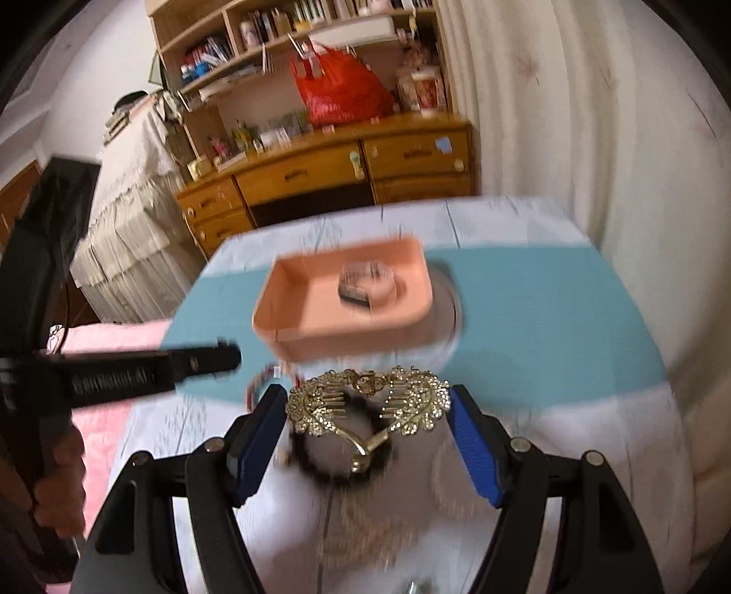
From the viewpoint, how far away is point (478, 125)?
25.26 inches

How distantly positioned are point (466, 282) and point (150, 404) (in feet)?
1.43

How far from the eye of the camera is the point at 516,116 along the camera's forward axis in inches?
14.98

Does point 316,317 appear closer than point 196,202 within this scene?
Yes

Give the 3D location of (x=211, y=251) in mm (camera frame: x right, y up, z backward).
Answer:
(-734, 299, -1155)

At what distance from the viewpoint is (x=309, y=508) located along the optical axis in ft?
0.59

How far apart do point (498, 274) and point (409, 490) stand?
0.25 meters

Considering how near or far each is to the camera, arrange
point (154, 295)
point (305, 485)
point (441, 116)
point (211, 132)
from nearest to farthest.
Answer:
point (305, 485)
point (441, 116)
point (211, 132)
point (154, 295)

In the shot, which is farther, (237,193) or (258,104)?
(258,104)

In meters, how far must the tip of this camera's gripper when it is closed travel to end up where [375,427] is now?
0.10

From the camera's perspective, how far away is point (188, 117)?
879mm

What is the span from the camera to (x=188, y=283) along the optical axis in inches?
46.42

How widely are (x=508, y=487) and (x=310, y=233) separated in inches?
18.26

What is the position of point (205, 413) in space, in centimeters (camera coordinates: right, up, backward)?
(-17.8, -10.8, -25.8)

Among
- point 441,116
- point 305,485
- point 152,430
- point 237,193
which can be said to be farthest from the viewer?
point 237,193

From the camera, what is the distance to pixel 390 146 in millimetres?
761

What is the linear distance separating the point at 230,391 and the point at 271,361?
0.06m

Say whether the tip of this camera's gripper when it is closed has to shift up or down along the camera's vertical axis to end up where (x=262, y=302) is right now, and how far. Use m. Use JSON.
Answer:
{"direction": "up", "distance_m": 0.050}

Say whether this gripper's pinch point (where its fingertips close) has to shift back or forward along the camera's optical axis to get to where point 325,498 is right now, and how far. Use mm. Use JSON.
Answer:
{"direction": "forward", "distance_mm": 54}

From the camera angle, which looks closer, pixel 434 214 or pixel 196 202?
pixel 434 214

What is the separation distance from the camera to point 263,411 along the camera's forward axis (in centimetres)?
9.6

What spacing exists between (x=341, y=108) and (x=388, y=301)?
88.4 centimetres

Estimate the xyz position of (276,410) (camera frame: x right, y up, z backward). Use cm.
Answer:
(-3.7, -3.8, -10.5)

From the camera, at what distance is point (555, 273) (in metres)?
0.28

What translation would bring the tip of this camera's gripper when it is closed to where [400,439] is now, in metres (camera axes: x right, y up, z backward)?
(0.026, -0.063, -0.077)

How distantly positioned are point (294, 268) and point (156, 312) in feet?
4.99

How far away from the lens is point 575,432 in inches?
6.59
